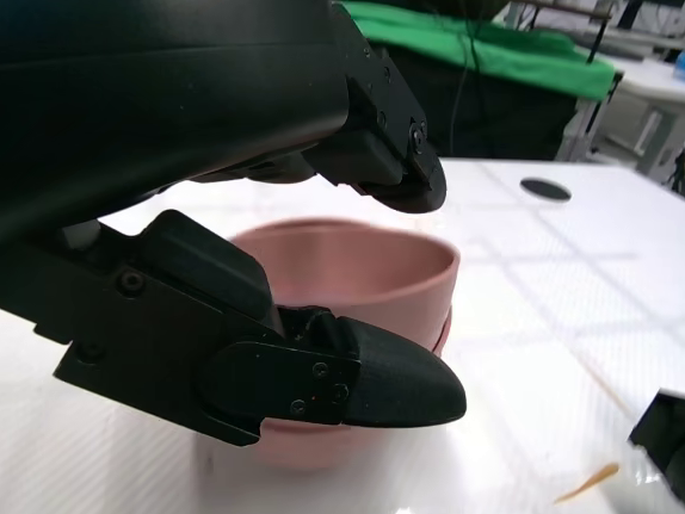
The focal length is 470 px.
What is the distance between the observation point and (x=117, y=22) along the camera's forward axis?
5.8 centimetres

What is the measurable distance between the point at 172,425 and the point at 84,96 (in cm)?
19.7

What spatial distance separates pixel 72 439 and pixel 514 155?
3.026 ft

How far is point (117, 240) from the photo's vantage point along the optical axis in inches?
3.31

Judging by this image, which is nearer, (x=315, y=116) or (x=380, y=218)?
(x=315, y=116)

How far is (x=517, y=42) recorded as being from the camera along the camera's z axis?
0.913 meters

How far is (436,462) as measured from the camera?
0.222 m

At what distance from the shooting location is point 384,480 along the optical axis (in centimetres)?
21.2

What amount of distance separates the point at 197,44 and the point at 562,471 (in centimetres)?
24.4

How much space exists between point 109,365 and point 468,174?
52.1 centimetres

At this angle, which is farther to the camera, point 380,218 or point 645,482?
point 380,218

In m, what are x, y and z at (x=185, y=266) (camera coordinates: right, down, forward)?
(-0.029, 0.002, 0.087)

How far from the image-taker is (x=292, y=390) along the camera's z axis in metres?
0.093

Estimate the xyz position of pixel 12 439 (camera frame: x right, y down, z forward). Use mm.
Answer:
(-140, 78, 205)

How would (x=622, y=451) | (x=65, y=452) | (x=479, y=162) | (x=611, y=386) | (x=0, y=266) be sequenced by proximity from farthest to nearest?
1. (x=479, y=162)
2. (x=611, y=386)
3. (x=622, y=451)
4. (x=65, y=452)
5. (x=0, y=266)

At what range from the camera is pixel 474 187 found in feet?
1.715

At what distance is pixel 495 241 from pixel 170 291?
0.378 m

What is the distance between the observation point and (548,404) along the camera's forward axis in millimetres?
261

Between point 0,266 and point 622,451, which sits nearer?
point 0,266

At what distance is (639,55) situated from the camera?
135.1 centimetres

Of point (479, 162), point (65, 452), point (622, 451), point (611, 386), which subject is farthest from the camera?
point (479, 162)

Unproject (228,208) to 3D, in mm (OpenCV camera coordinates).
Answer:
(-97, -42, 405)
